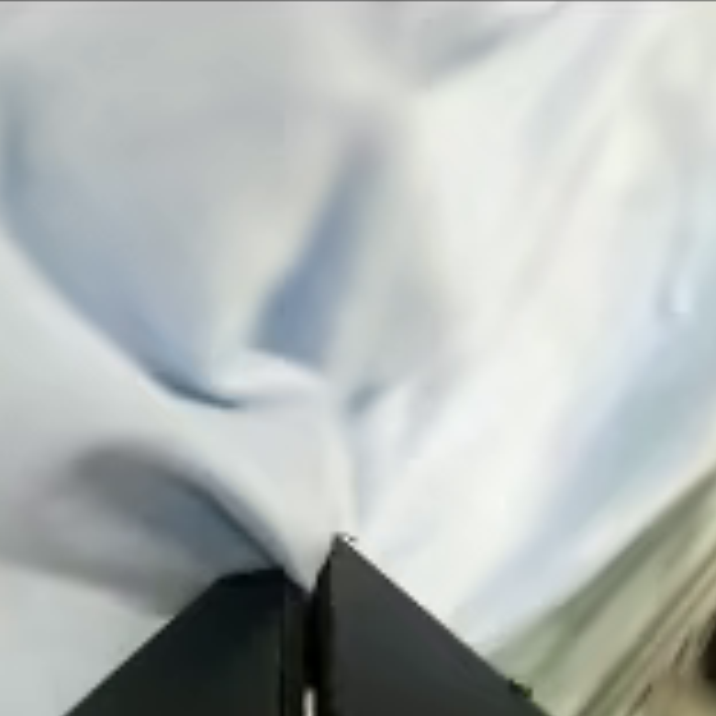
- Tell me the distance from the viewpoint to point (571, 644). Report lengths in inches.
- About 20.8 inches.
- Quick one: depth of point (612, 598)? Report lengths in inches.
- About 21.9 inches.
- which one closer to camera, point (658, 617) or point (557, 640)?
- Point (557, 640).
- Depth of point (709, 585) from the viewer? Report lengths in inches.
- About 26.4 inches.
